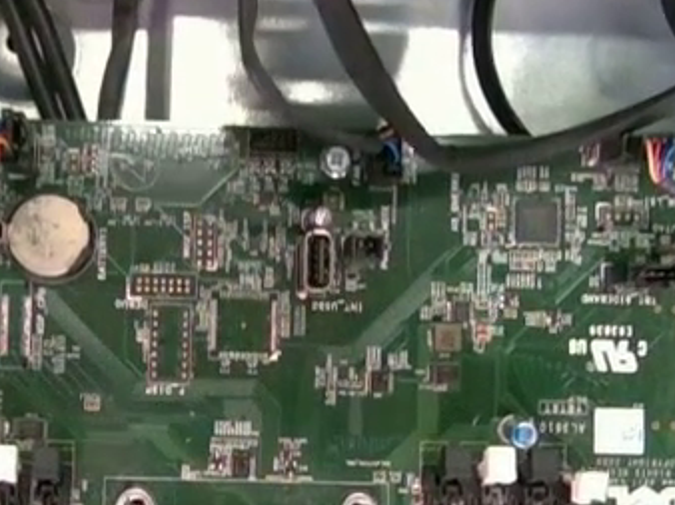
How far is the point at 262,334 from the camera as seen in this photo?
0.199m

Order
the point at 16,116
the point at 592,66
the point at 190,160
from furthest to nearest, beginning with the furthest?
the point at 592,66 → the point at 190,160 → the point at 16,116

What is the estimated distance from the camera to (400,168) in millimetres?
206

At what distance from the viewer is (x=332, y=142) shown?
20.9 cm

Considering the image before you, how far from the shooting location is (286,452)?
0.196 metres

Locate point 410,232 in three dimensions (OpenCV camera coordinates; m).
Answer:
(0.018, -0.005, 0.210)

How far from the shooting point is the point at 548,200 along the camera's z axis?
0.712ft

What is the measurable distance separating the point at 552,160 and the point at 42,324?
0.137 m

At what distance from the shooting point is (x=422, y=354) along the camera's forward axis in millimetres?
206

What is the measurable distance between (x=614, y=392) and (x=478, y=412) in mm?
36

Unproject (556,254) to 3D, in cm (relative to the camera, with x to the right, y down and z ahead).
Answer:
(5.5, 0.1, 21.5)

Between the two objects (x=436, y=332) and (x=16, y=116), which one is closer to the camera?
(x=16, y=116)

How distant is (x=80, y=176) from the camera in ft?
0.645

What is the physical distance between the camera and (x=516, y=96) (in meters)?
0.233

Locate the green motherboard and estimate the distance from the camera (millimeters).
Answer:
(378, 336), 204 millimeters

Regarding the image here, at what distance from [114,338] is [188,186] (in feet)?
0.140

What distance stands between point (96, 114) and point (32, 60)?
21 millimetres

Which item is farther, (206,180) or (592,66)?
(592,66)
